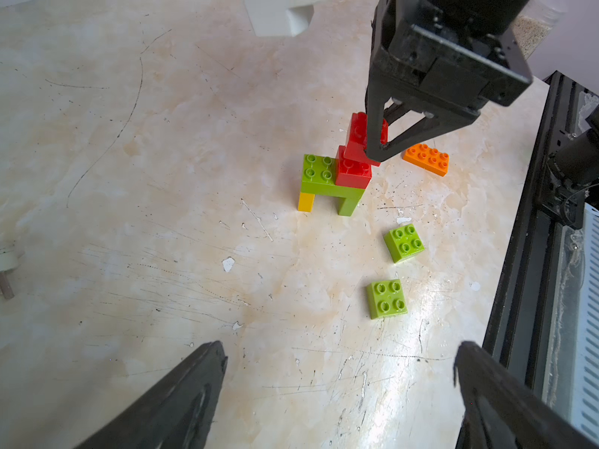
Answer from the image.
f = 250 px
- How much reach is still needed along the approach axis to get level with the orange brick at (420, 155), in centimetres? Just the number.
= 28.4
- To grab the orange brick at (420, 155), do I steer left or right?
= right
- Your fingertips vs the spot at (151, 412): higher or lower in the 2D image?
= higher
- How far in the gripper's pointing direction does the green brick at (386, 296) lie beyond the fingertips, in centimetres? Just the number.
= 12.4
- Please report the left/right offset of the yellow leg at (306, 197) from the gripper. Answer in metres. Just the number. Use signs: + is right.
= -0.030
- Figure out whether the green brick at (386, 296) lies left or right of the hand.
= right
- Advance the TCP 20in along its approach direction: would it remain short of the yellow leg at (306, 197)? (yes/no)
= no
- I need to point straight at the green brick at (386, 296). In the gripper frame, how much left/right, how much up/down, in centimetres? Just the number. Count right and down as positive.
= (5.0, 9.0)
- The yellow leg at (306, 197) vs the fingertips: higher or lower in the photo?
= higher
